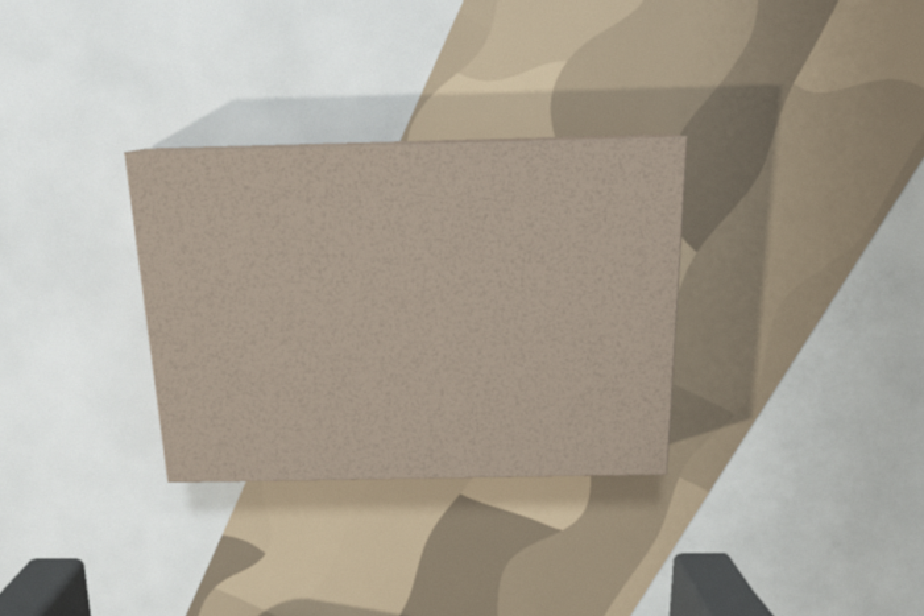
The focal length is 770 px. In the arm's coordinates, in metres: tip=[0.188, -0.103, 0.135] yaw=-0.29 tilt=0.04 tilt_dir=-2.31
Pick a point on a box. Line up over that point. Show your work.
Box: at (411, 306)
Spot straight below the gripper: (416, 307)
Gap right in the picture: about -0.002 m
Gap up in the picture: about -0.001 m
Picture right, in the arm's axes = (cos(yaw), sin(yaw)) = (cos(-0.29), sin(-0.29)) = (0.958, -0.286)
Picture up, in the arm's axes = (-sin(yaw), cos(yaw)) = (0.286, 0.958)
Move = gap right * picture right + gap up * picture up = -0.002 * (0.958, -0.286) + (-0.001) * (0.286, 0.958) = (-0.002, 0.000) m
New position = tip + move = (0.188, -0.103) + (-0.002, 0.000) = (0.186, -0.103) m
Distance to move = sqrt((-0.002)^2 + 0.000^2) = 0.002 m
Lined up before the move (within 0.02 m)? 0.002 < 0.02, so yes
